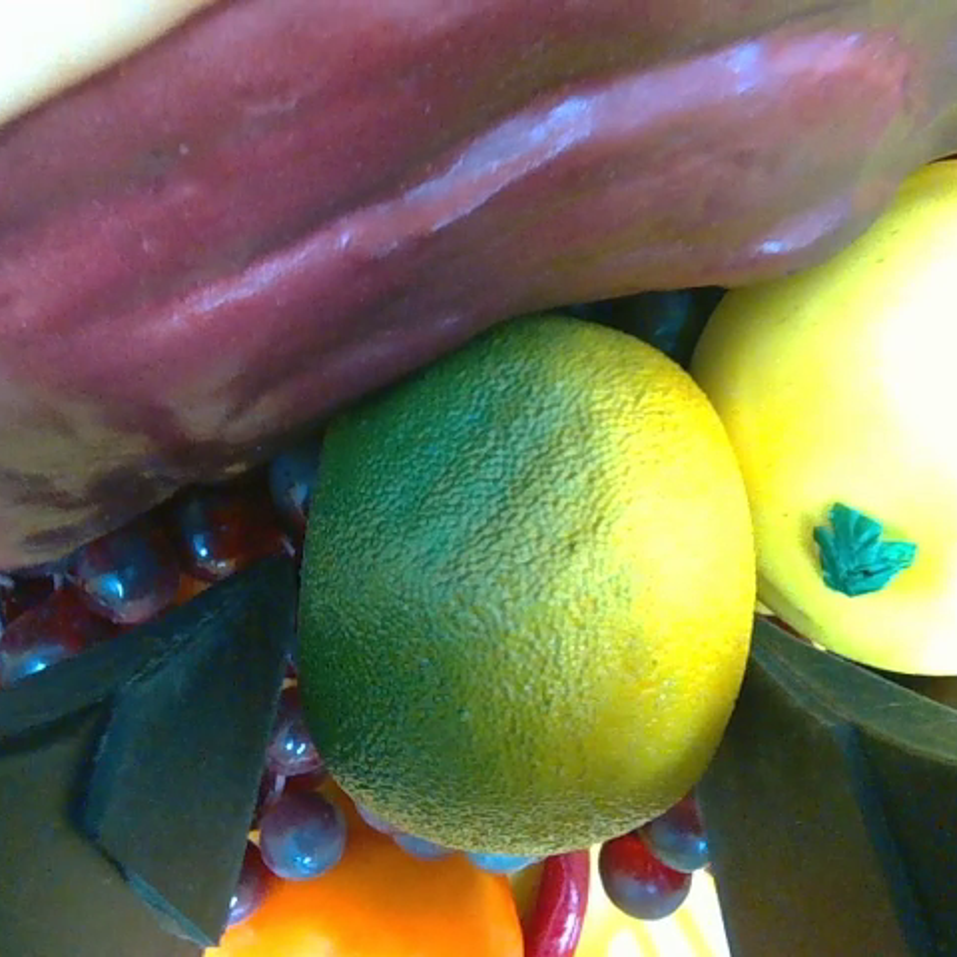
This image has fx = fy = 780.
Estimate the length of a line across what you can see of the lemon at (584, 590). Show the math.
Physical span ≈ 5.9 cm
Edges: (303, 560), (751, 609)
Span in pixels = √((751 - 303)² + (609 - 560)²) = 451 px
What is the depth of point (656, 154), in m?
0.071
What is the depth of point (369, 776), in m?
0.100
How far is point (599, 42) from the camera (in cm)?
6.0
